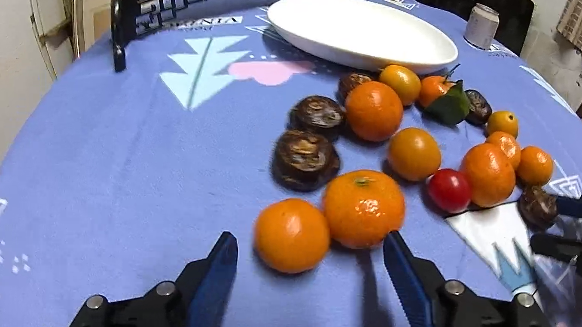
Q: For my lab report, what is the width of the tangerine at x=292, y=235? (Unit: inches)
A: About 1.5 in
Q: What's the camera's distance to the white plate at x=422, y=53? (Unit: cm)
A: About 32.0 cm
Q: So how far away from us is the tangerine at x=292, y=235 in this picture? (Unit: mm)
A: About 114 mm
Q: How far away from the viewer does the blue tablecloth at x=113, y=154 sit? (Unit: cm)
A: About 16.6 cm
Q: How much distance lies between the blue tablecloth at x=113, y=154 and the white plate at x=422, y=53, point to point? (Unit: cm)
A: About 37.8 cm
